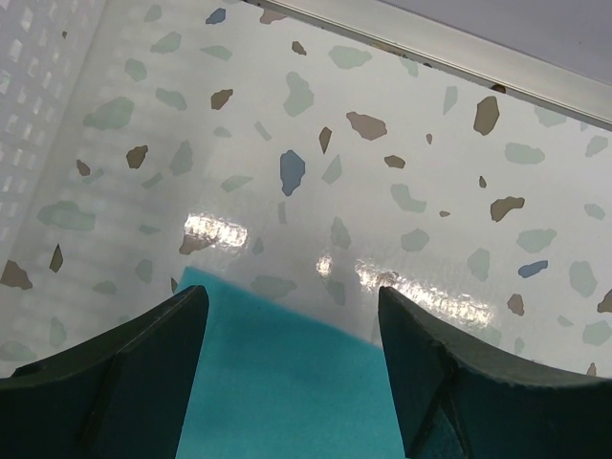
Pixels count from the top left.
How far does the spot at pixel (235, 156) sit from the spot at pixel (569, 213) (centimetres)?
17.0
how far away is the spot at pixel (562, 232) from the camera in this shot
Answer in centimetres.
18.7
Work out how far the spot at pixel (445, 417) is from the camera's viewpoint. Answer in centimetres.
7.9
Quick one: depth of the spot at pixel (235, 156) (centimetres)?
18.0
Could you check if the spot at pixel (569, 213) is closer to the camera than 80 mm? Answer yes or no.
no
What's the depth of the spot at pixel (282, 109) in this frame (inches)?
7.2
